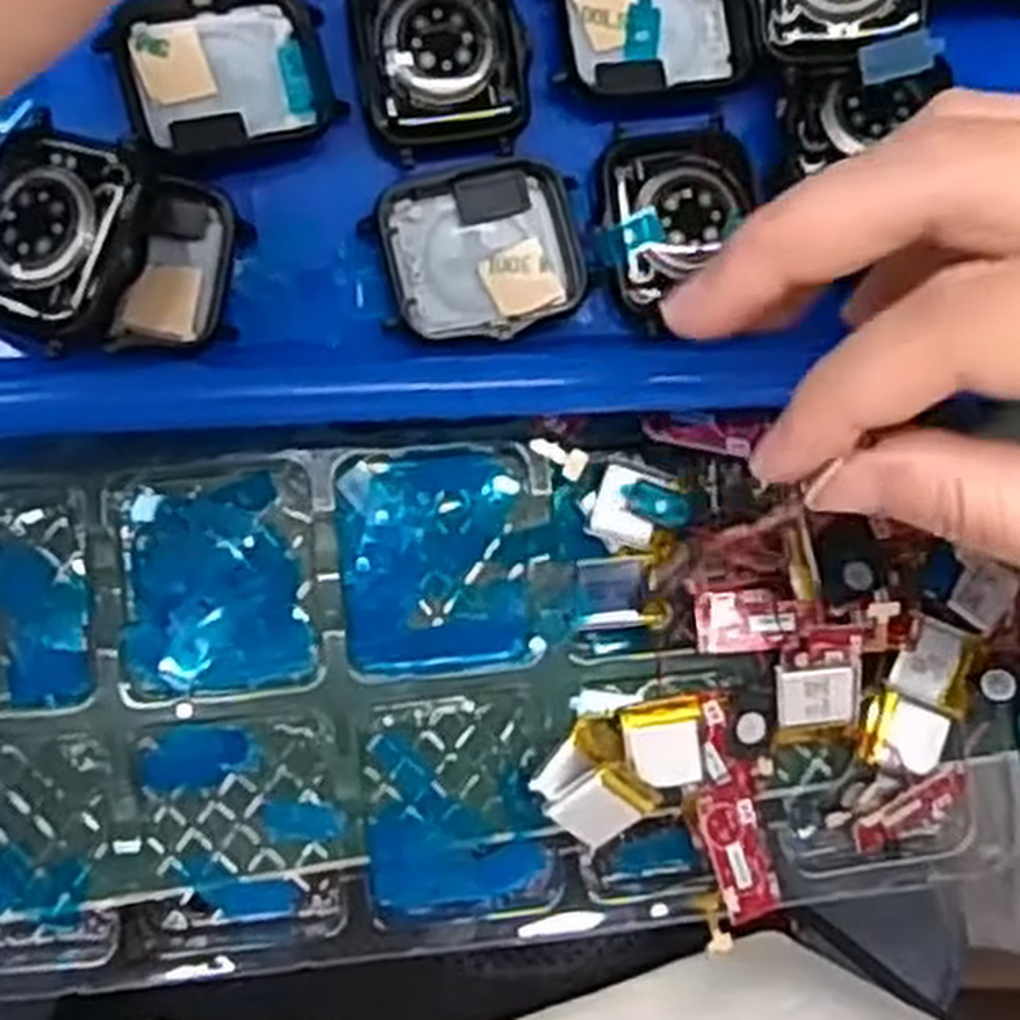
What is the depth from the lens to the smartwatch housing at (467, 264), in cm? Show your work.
Edges: (380, 251), (581, 251)
Real size across the line of sight ≈ 4.4 cm
Size in pixels = 581 − 380 = 201 px
Focal length ≈ 1280 px
Distance from the camera = focal length × real size / size in pixels = 1280 × 4.4 / 201 = 28.0 cm
